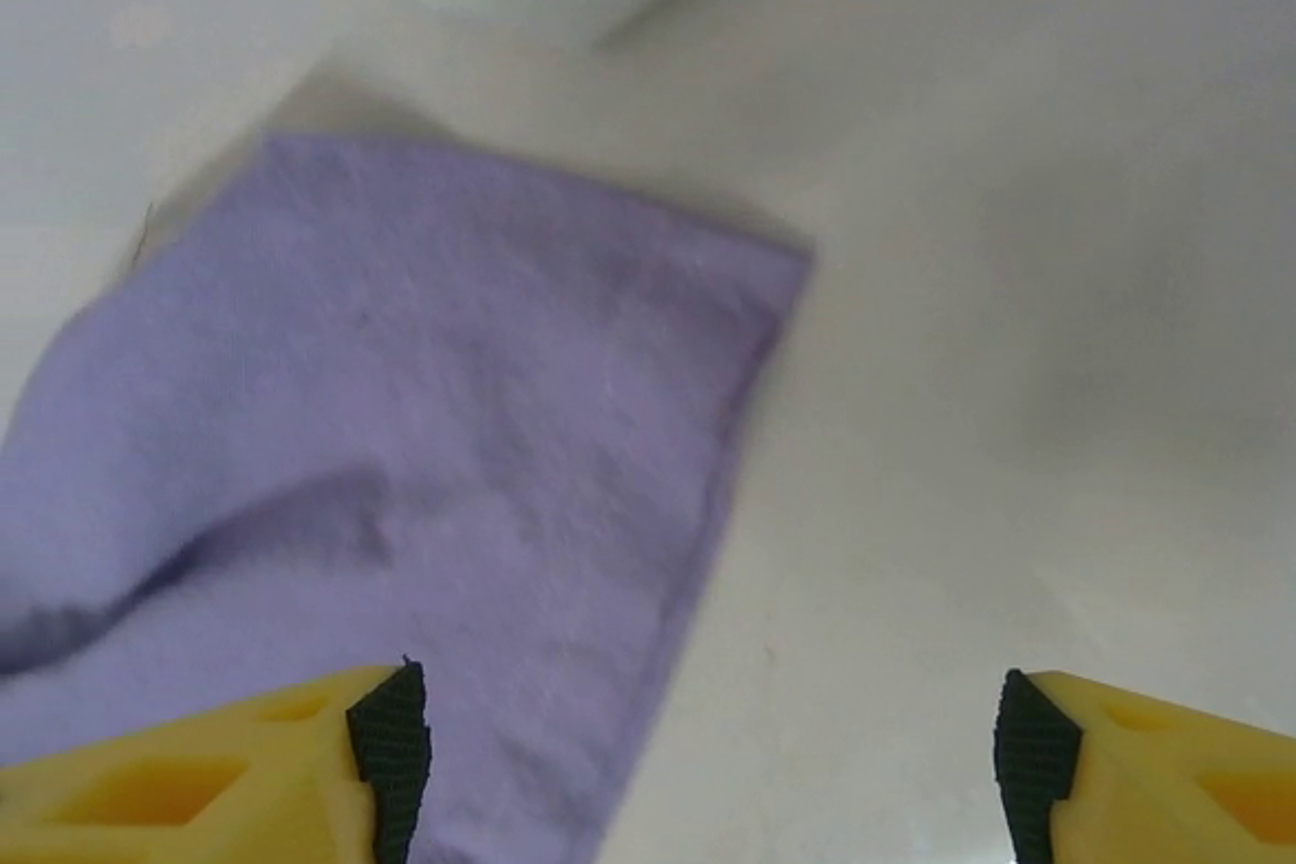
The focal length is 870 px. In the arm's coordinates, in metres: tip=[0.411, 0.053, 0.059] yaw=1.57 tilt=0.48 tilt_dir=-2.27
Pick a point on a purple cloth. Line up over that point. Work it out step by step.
Purple cloth: at (413, 411)
Where the gripper would land: (818, 574)
Offset right in the picture ≈ -0.076 m
Offset up in the picture ≈ 0.021 m
Picture right, in the arm's axes = (cos(yaw), sin(yaw)) = (cos(1.57), sin(1.57)) = (0.001, 1.000)
Picture up, in the arm's axes = (-sin(yaw), cos(yaw)) = (-1.000, 0.001)
Move = offset right × picture right + offset up × picture up = -0.076 × (0.001, 1.000) + 0.021 × (-1.000, 0.001) = (-0.021, -0.076) m
New position = tip + move = (0.411, 0.053) + (-0.021, -0.076) = (0.390, -0.023) m
Length of the move = √((-0.021)² + (-0.076)²) = 0.079 m
Lined up before the move (within 0.02 m)? 0.079 ≥ 0.02, so no
